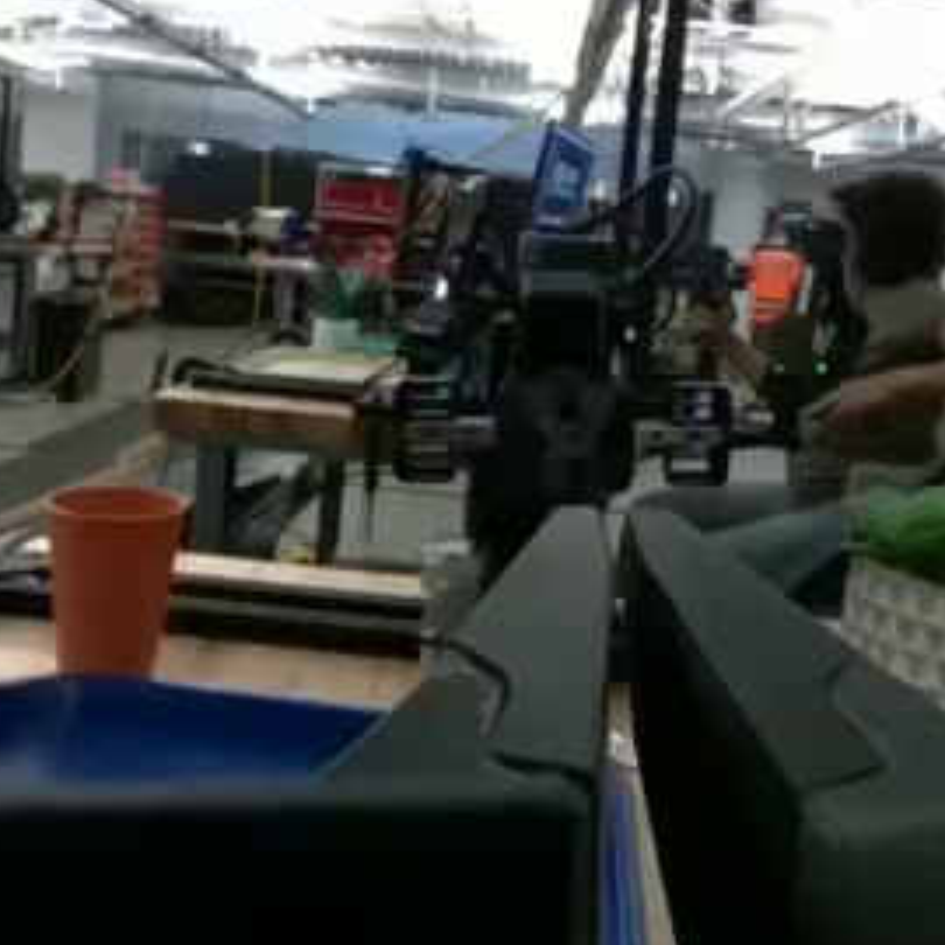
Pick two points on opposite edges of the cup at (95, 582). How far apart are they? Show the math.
True size ≈ 6.3 cm
Endpoints: (54, 582), (169, 582)
Apparent size = 169 - 54 = 115 px
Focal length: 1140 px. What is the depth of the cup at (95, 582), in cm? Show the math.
Distance = focal length * true size / apparent size = 1140 * 6.3 / 115 = 62.5 cm
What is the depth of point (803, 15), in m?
5.16
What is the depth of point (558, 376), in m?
0.74
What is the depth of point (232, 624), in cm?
76.2
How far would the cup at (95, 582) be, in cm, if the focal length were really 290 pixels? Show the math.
Distance = focal length * true size / apparent size = 290 * 6.3 / 115 = 15.9 cm
